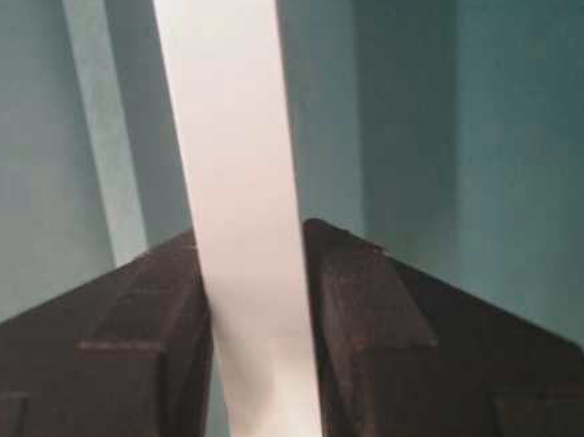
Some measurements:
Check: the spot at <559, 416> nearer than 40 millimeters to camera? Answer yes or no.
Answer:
No.
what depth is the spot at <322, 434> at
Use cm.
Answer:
13.7
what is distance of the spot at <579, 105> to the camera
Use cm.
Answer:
27.7
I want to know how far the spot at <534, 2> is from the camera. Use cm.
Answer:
26.2
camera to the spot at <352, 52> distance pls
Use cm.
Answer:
26.7
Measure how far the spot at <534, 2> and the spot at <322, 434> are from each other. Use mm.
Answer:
174
